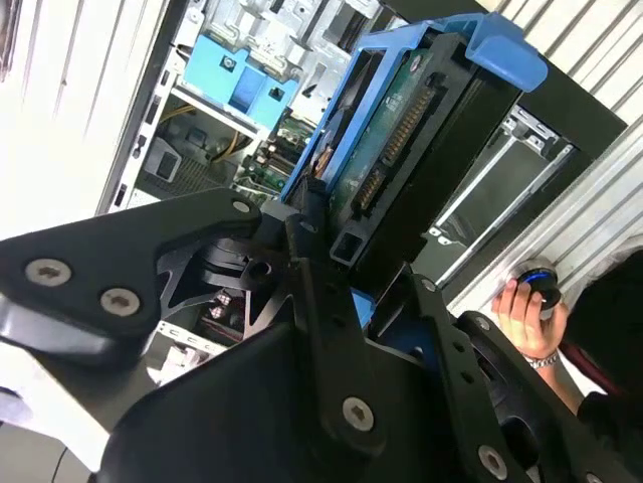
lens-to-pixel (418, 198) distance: 0.117 meters
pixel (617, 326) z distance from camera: 0.844 meters
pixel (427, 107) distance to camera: 0.109 meters
